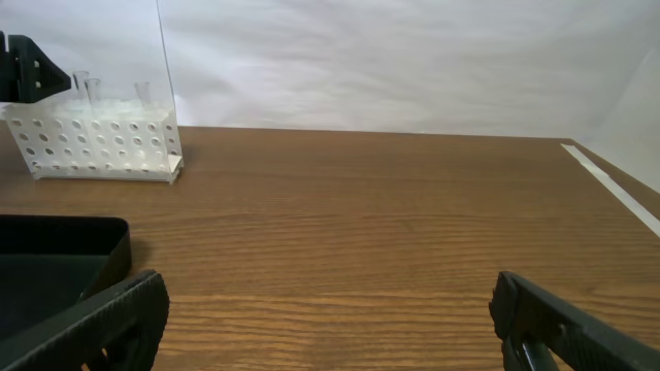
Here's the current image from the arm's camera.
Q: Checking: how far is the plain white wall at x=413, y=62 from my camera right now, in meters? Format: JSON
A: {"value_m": 0.579}
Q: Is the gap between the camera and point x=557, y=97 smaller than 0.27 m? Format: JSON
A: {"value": false}
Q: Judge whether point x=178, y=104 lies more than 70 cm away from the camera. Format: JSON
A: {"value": false}
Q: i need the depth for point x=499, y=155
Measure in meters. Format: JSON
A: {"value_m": 0.600}
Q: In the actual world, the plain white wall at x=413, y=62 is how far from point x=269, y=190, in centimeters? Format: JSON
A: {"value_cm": 33.7}
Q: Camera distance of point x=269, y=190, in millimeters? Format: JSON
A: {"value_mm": 456}
